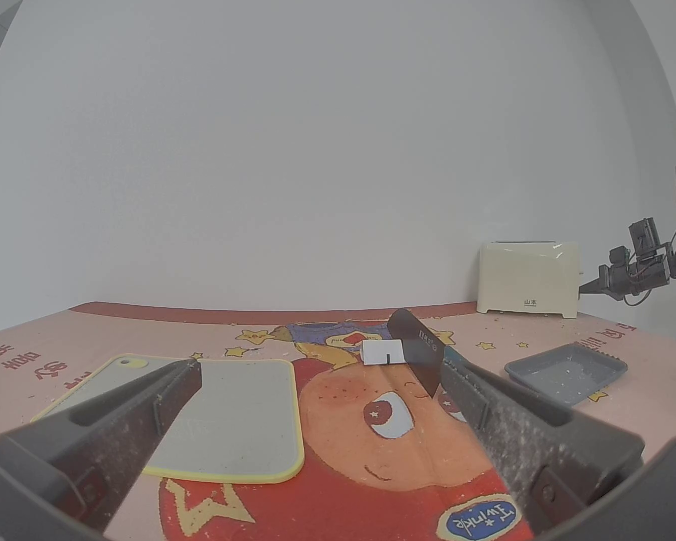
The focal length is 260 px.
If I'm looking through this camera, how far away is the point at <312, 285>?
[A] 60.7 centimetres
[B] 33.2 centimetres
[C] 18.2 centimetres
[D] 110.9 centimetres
[A] 60.7 centimetres
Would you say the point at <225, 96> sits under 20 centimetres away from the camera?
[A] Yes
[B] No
[B] No
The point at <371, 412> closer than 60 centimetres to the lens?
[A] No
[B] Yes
[B] Yes
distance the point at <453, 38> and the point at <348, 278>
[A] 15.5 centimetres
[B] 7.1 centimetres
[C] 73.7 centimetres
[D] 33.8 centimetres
[C] 73.7 centimetres
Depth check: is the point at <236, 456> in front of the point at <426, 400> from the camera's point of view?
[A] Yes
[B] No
[A] Yes
